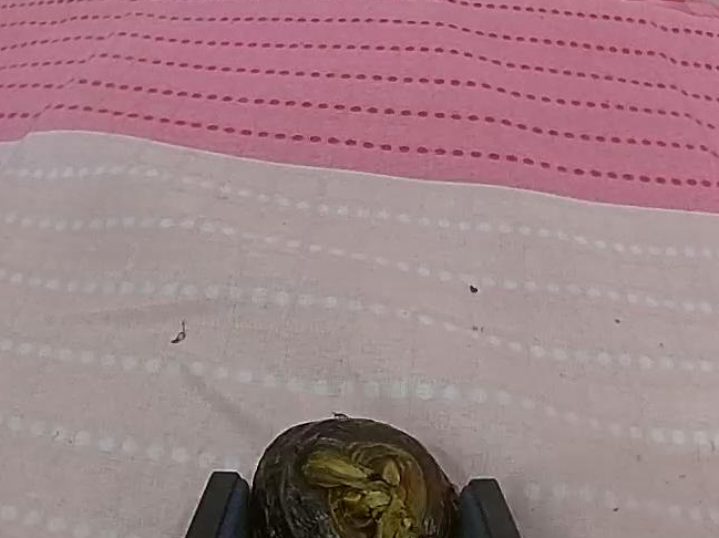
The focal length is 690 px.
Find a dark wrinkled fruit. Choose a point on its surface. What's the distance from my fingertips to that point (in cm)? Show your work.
Where the fingertips would meet: at (357, 506), depth ≈ 12.9 cm
Dark wrinkled fruit: at (356, 510), depth ≈ 10.7 cm
Ahead = object depth - fingertip depth = 10.7 - 12.9 = -2.2 cm
Right of the fingertips ≈ 0.0 cm
Down from the fingertips ≈ -0.5 cm
Total distance = √(ahead² + right² + down²) = √((-2.2)² + 0.0² + (-0.5)²) = 2.3 cm
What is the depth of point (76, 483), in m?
0.13
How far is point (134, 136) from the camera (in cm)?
20.3
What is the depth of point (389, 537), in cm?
10.6
